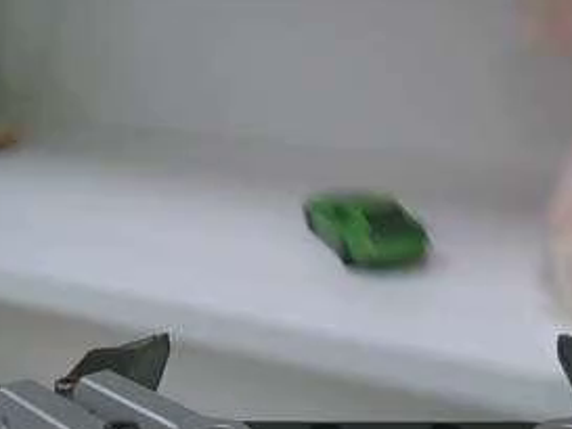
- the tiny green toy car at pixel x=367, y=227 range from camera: 36.4 centimetres
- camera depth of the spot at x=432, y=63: 50.7 centimetres
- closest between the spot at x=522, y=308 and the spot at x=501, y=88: the spot at x=522, y=308
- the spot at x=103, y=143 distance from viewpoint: 58.7 centimetres
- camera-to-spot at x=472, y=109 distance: 50.6 centimetres
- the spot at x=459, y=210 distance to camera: 43.5 centimetres
